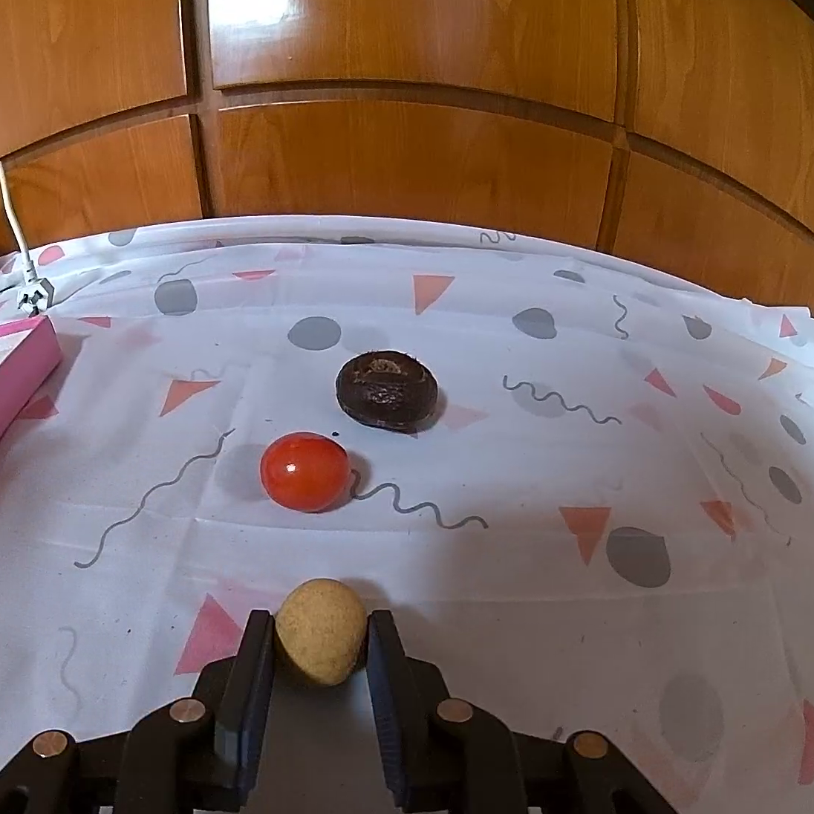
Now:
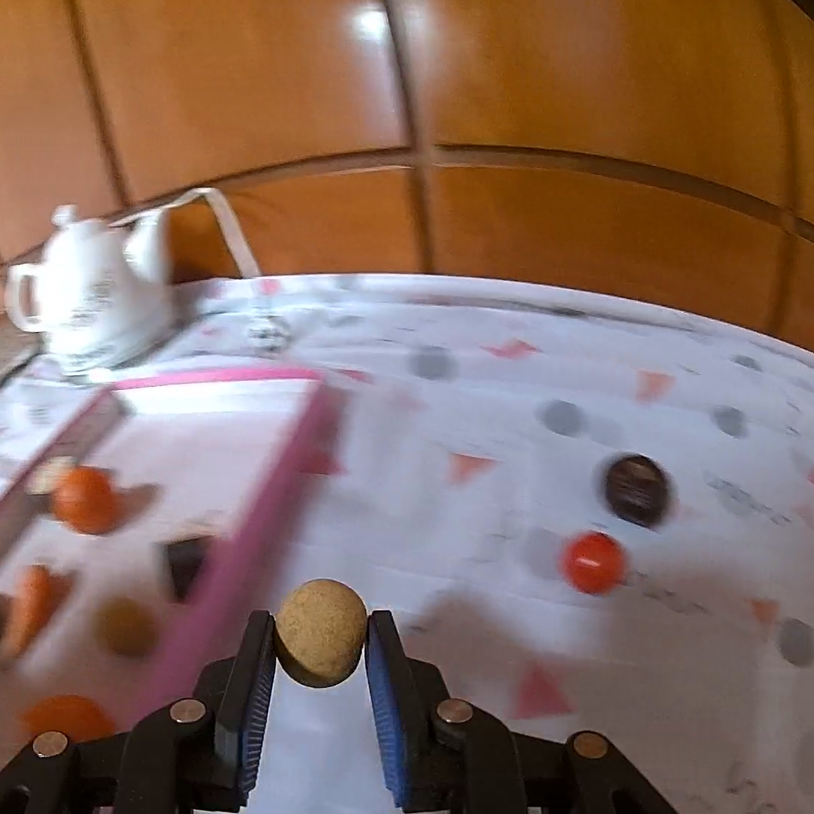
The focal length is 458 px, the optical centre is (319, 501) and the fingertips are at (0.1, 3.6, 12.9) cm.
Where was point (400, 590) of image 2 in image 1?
[75, 525]
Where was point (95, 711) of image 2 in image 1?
out of view
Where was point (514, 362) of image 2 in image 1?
[267, 283]
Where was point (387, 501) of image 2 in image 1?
[87, 436]
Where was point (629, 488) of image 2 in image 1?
[367, 385]
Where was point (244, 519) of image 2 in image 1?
out of view
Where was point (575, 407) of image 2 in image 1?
[330, 319]
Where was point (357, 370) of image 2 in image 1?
[100, 316]
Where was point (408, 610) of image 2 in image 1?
[77, 546]
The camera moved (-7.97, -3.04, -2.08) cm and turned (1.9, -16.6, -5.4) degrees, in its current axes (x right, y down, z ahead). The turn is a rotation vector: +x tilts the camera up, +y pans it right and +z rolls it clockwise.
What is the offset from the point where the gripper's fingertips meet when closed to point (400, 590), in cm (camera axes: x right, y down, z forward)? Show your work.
In image 1: (75, 525)
Lens distortion: too large to triangulate
Depth by eye ≈ 19.2 cm
Right of the camera = (x - centre x) * depth / focal length = (400 - 319) * 19.2 / 458 = 3.4 cm
Down from the camera = (y - centre y) * depth / focal length = (590 - 501) * 19.2 / 458 = 3.7 cm
Offset = (right, down, depth) - fingertips = (3.4, 3.7, 19.2) - (0.1, 3.6, 12.9) = (3.3, 0.1, 6.3) cm
Between the fingers? no
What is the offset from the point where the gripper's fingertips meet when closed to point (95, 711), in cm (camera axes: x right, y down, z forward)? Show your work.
In image 1: out of view, so can't triangulate
Depth by eye ≈ 13.8 cm
Right of the camera ≈ -8.1 cm
Down from the camera ≈ 7.6 cm
Offset = (right, down, depth) - fingertips = (-8.1, 7.6, 13.8) - (0.1, 3.6, 12.9) = (-8.2, 4.0, 0.9) cm
Between the fingers? no
